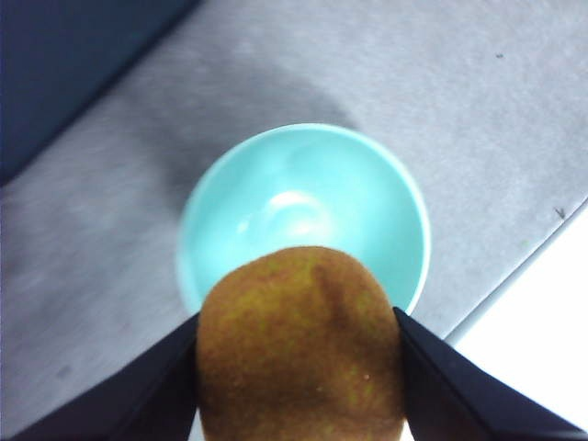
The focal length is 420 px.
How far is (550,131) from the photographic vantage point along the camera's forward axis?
26.9cm

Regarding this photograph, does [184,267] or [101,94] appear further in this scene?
[101,94]

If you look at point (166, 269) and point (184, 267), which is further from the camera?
point (166, 269)

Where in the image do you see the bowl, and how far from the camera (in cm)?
(303, 201), 25.1 cm

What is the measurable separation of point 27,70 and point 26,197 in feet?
0.238

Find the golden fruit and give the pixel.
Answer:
[303,354]

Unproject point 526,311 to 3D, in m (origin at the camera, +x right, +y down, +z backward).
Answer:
(0.147, 0.059, -0.274)

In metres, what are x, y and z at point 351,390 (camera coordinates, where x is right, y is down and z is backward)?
(0.011, 0.035, -0.088)

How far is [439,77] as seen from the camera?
0.857 feet

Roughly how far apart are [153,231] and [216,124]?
75 millimetres

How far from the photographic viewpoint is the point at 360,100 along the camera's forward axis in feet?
0.846

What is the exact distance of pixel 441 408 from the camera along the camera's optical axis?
0.084 m

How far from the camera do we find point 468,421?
0.242 ft

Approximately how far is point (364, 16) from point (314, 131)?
0.336 ft

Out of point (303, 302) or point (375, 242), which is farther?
point (375, 242)

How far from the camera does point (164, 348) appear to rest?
98 mm

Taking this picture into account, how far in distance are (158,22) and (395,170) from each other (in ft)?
0.531

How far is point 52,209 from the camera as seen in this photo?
24.6cm

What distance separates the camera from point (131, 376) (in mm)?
85
